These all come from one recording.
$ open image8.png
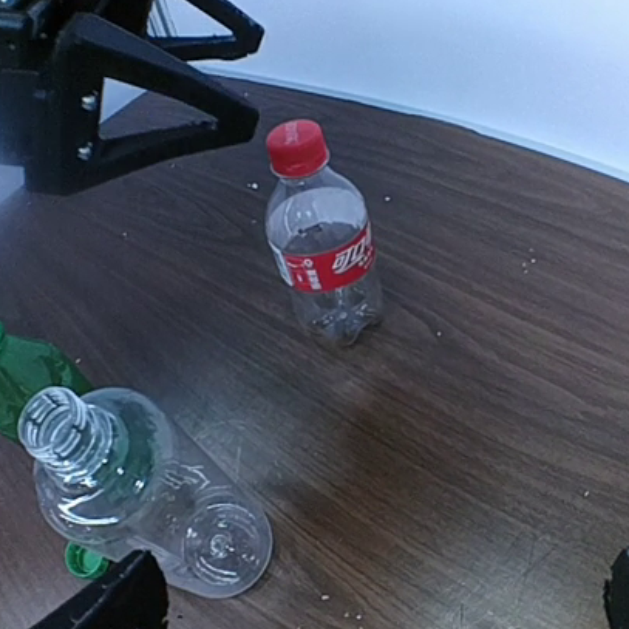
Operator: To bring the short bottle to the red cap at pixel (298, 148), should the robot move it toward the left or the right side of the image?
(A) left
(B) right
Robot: B
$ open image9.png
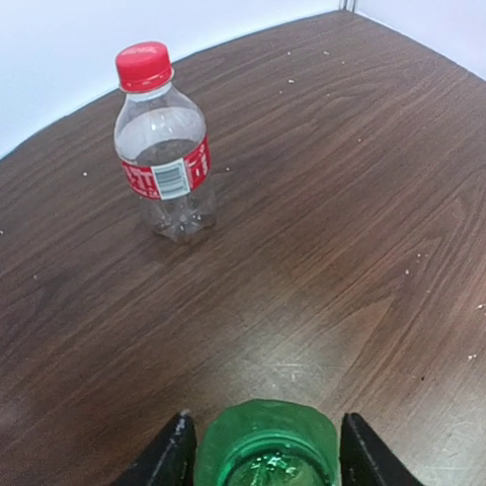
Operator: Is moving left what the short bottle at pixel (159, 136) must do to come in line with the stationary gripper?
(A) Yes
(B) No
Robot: B
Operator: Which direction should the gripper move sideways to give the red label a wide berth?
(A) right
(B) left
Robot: A
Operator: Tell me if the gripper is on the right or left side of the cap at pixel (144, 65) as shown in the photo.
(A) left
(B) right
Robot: B
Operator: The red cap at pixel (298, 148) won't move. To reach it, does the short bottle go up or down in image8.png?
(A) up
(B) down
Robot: A
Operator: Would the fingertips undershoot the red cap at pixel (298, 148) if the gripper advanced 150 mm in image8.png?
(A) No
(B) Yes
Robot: B
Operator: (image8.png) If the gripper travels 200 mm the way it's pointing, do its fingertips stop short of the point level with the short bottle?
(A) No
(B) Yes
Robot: A
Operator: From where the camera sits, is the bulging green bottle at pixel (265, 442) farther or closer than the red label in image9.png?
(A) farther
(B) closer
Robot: B
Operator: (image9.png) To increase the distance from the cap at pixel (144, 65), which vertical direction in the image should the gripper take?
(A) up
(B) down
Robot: B
